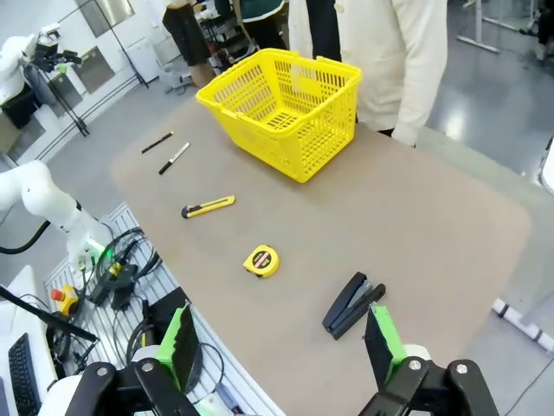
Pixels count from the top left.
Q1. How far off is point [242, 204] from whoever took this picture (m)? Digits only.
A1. 0.73

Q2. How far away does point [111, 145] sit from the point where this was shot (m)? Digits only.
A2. 3.18

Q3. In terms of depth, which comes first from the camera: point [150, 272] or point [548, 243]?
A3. point [150, 272]

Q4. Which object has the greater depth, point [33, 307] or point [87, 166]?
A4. point [87, 166]

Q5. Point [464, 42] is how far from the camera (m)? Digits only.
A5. 2.53

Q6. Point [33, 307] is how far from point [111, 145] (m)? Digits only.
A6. 3.12

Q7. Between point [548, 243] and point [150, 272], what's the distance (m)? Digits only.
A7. 1.89

